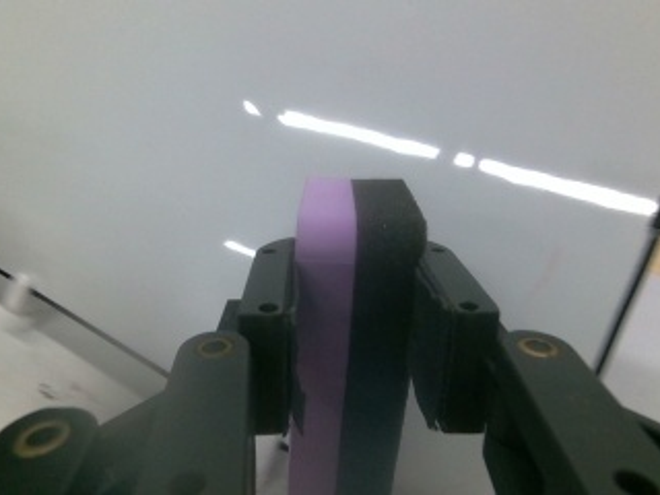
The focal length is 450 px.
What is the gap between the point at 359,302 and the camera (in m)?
0.107

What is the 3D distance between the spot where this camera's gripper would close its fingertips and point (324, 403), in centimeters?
3.2

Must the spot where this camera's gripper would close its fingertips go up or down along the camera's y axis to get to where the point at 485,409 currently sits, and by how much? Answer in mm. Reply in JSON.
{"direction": "down", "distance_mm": 21}

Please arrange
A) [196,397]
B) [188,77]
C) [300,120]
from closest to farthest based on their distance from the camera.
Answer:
[196,397] < [300,120] < [188,77]

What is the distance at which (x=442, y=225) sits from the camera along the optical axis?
17.9cm

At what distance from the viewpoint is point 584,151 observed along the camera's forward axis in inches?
6.59

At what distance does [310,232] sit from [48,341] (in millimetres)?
222

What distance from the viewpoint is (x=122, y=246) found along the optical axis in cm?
22.4

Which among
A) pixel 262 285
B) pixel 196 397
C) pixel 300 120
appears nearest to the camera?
pixel 196 397

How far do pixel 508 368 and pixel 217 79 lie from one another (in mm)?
195

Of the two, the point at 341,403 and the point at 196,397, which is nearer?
the point at 196,397

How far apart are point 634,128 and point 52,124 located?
282mm

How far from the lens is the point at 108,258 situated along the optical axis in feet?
0.744

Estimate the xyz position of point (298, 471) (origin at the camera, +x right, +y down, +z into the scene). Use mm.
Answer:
(-9, 64, 126)

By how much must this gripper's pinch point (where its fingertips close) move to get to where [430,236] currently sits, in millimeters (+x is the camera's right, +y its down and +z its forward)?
(36, -13, 67)

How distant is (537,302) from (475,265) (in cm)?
2.5

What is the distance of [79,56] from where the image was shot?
24.6 cm

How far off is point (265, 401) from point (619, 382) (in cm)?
27.0

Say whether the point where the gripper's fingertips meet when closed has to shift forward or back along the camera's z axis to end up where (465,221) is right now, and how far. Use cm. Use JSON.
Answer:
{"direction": "forward", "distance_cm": 6.4}

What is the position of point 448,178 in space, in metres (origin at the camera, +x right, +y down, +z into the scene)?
(0.047, -0.027, 0.180)

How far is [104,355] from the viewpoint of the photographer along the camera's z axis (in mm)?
247

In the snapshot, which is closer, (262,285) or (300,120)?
(262,285)

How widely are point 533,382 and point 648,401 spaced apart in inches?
10.22

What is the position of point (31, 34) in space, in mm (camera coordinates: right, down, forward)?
(-180, -129, 261)

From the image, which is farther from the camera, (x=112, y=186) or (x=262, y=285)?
(x=112, y=186)

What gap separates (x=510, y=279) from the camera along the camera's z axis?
171 mm

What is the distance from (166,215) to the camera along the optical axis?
21.8 cm
